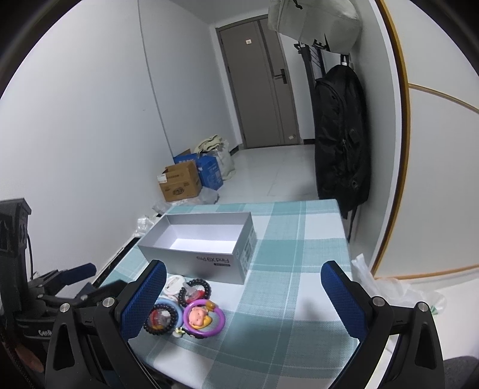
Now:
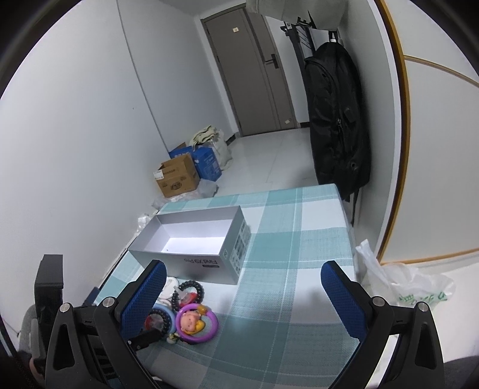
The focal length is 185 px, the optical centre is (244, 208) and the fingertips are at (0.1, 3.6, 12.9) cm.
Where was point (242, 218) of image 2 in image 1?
[252, 224]
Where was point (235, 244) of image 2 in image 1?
[245, 246]
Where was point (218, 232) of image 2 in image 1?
[227, 235]
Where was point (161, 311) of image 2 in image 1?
[168, 307]
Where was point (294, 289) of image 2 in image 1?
[298, 290]
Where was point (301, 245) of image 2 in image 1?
[304, 252]
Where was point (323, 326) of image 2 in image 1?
[324, 323]
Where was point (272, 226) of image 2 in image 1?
[277, 234]
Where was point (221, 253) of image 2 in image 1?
[234, 253]
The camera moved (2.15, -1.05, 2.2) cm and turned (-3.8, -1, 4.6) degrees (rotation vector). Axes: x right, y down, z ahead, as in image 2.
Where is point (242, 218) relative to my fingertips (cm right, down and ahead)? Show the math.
In image 1: (252, 224)
Lens distortion: small
Without the rotation = (252, 224) rotated by (3.8, 1, -4.6) degrees = (256, 211)
Shift in x = 256 - 242 = 14 px
Pixels from centre = 256 - 244 = 12 px
Depth = (focal length * move right - pixels from centre * move ahead) / shift = (185 * 2.15 - 12 * 2.2) / 14 = (397.75 - 26.4) / 14 = 371.35 / 14 = 26.5 cm
Right of the camera: about -0.3 cm
Down from the camera: about 1.6 cm
Offset = (right, down, depth) - fingertips = (-0.3, 1.6, 26.5) - (0.1, 3.6, 12.9) = (-0.4, -2.0, 13.6) cm
Between the fingers? no
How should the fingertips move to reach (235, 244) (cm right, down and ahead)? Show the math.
In image 1: (245, 246)
Lens distortion: small
Without the rotation = (245, 246) rotated by (3.8, 1, -4.6) degrees = (251, 233)
Shift in x = 251 - 235 = 16 px
Pixels from centre = 251 - 244 = 7 px
Depth = (focal length * move right - pixels from centre * move ahead) / shift = (185 * 2.15 - 7 * 2.2) / 16 = (397.75 - 15.4) / 16 = 382.35 / 16 = 23.9 cm
Right of the camera: about -1.2 cm
Down from the camera: about 4.8 cm
Offset = (right, down, depth) - fingertips = (-1.2, 4.8, 23.9) - (0.1, 3.6, 12.9) = (-1.3, 1.2, 11.0) cm
Between the fingers? no
